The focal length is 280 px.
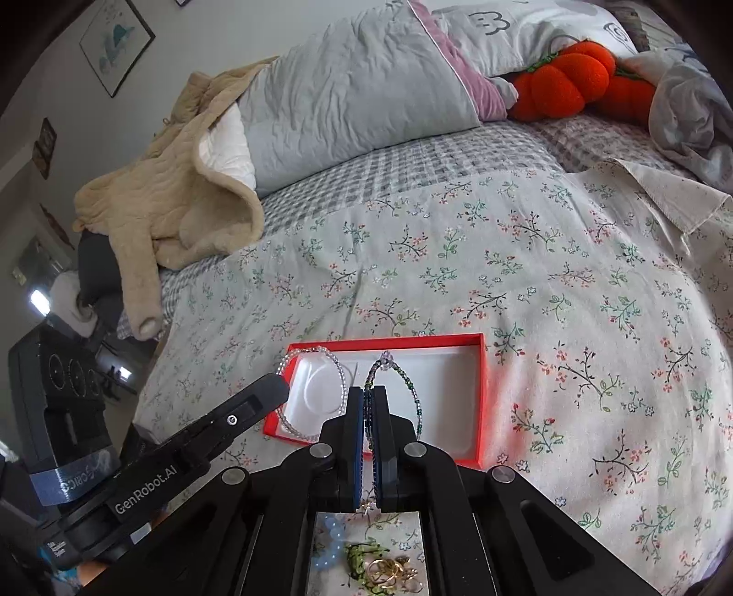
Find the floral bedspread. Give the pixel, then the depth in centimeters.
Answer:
[549, 274], 26.1 centimeters

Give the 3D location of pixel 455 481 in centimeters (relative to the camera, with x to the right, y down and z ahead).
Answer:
(2.3, 4.2, 6.4)

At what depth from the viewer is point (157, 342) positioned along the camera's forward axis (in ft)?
2.395

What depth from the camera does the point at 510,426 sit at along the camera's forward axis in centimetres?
19.3

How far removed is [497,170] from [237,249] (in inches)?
18.71

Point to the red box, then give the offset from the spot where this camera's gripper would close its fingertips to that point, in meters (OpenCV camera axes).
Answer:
[481,394], offset (0.072, 0.009, 0.038)

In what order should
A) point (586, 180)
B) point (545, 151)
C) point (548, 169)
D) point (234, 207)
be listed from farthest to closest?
point (234, 207) > point (545, 151) > point (548, 169) > point (586, 180)

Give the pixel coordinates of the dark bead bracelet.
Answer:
(409, 390)

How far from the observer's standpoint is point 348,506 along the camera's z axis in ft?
0.211

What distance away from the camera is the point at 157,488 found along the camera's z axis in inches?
2.44

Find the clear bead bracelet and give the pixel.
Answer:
(316, 390)

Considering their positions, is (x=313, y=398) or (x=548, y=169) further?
(x=548, y=169)

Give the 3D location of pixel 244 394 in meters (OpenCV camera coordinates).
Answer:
(-0.064, 0.037, 0.134)

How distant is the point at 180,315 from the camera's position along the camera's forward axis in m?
0.608

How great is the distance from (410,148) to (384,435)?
0.625 meters

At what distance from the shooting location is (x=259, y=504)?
60 mm

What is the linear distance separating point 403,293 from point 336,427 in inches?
10.04

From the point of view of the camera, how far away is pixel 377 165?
537mm

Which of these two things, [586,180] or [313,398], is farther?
[586,180]

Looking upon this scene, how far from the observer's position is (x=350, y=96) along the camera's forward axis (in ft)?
1.548

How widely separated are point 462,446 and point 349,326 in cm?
19.1
